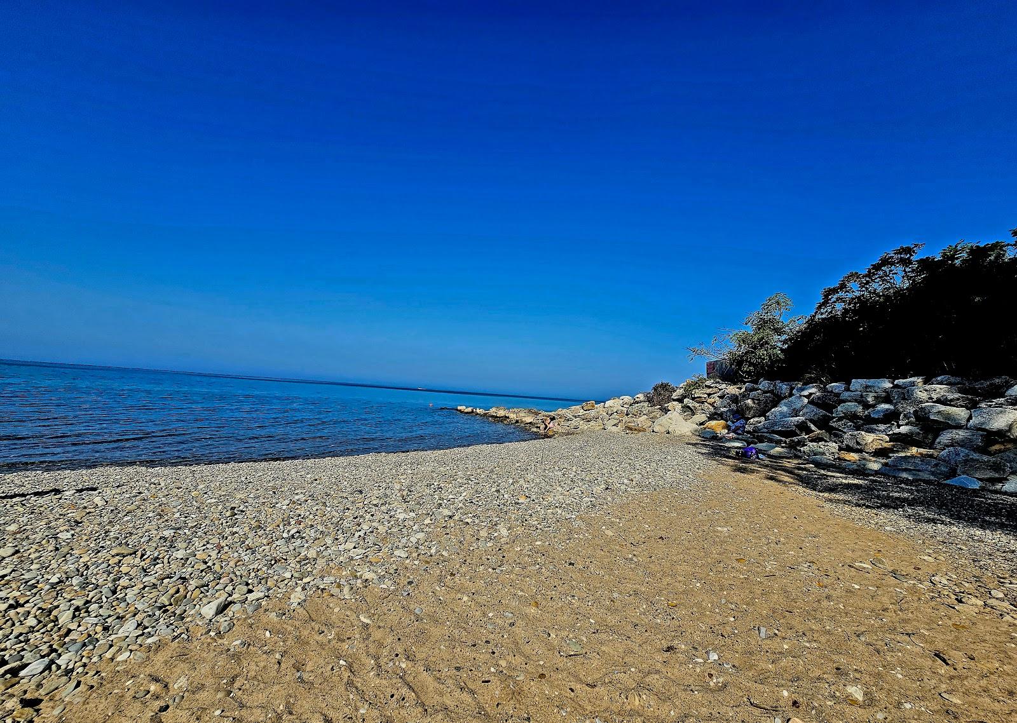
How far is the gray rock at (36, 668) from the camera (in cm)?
405.9
